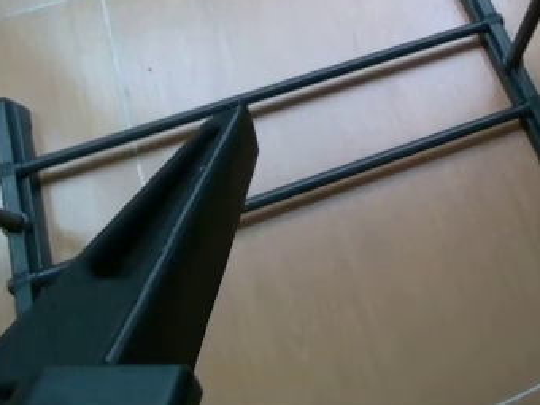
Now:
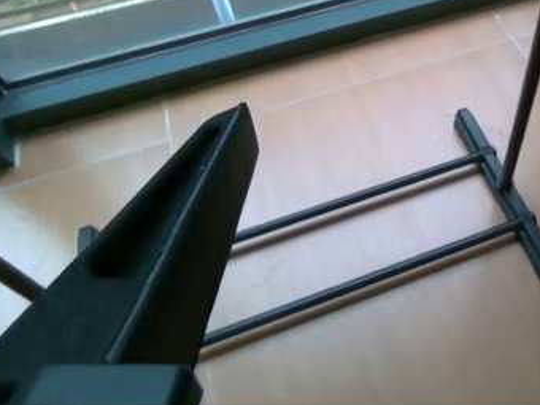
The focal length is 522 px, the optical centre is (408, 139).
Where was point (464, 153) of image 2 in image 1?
[465, 20]
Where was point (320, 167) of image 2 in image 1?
[289, 32]
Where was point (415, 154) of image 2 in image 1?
[406, 21]
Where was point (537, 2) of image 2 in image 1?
out of view
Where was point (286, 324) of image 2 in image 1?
[251, 218]
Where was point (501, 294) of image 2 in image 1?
[501, 190]
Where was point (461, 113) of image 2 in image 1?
out of view
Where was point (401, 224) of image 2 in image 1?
[387, 105]
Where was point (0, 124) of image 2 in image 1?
out of view
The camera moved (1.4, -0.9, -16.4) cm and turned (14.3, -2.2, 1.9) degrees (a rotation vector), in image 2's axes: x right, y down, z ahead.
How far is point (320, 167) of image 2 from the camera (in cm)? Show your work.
Match in image 1: (289, 32)
Lens distortion: small
Without the rotation = (289, 32) rotated by (-14.3, 2.2, -1.9) degrees = (311, 168)
Disparity in x = 311 - 320 = -9 px, too small to triangulate
Depth ≈ 103.3 cm
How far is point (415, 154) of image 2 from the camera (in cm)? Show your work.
Match in image 1: (406, 21)
Lens distortion: small
Without the rotation = (406, 21) rotated by (-14.3, 2.2, -1.9) degrees = (424, 153)
Disparity in x = 424 - 415 = 9 px, too small to triangulate
Depth ≈ 105.3 cm
